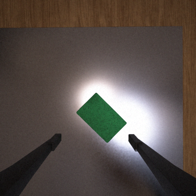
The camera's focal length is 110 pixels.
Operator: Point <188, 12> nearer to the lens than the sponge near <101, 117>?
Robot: nope
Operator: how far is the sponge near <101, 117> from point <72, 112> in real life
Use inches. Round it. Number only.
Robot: 3
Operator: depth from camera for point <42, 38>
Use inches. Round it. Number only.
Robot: 11
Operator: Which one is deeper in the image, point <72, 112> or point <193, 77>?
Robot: point <193, 77>
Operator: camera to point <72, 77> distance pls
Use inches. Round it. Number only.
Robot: 11
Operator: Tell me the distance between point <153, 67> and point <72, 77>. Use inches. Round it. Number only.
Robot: 8
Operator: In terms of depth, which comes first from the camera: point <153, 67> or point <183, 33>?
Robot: point <153, 67>
